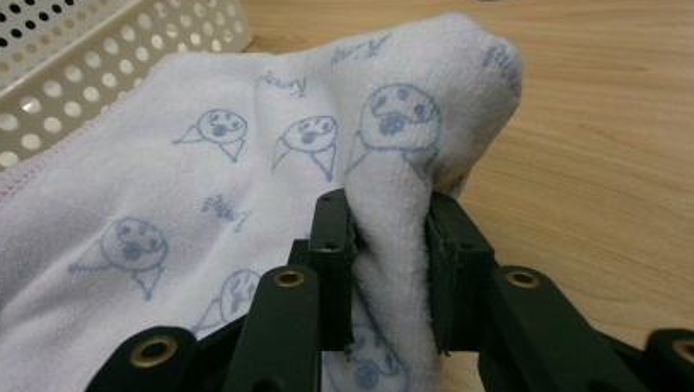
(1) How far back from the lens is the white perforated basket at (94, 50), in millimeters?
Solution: 228 mm
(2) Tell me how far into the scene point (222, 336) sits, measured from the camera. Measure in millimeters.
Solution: 64 mm
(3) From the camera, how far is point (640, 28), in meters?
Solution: 0.238 m
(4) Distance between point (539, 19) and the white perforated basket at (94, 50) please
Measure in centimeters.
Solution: 30.1 cm
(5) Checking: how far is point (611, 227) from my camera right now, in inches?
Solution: 6.4 in
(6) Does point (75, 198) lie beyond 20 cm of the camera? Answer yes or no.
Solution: No
